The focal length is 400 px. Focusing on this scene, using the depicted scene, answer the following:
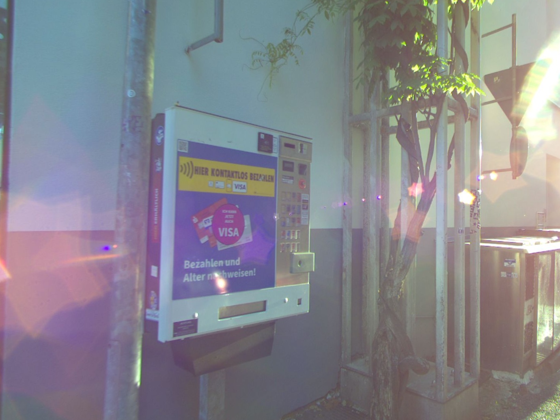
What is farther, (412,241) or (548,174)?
(548,174)

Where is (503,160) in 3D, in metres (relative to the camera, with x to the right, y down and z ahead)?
(3.28, -0.70, 5.71)

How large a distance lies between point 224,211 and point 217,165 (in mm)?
239

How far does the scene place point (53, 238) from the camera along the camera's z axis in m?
1.98

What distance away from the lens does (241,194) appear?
2128mm

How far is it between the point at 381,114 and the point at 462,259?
2.30m

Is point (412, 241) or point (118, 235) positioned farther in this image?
point (412, 241)

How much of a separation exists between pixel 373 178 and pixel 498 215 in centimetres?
296

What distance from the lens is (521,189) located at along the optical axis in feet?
20.4

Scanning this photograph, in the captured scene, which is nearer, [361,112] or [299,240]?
[299,240]

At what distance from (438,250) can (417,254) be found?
30cm

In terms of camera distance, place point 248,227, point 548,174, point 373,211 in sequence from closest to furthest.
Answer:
1. point 248,227
2. point 373,211
3. point 548,174

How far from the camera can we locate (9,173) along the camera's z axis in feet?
6.13

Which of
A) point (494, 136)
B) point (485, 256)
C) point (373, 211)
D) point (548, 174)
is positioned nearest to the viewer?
point (373, 211)

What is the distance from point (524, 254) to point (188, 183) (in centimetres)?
334

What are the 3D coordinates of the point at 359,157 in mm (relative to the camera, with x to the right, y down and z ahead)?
(704, -446, 3525)

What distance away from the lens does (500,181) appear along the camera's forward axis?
5657 millimetres

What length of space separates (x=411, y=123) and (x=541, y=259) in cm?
234

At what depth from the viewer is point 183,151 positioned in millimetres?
1837

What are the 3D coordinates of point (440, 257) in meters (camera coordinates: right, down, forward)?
(1.79, 0.51, 4.40)

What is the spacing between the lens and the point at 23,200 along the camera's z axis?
192 centimetres

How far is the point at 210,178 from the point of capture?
1.97 metres

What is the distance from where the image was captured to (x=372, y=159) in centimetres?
369
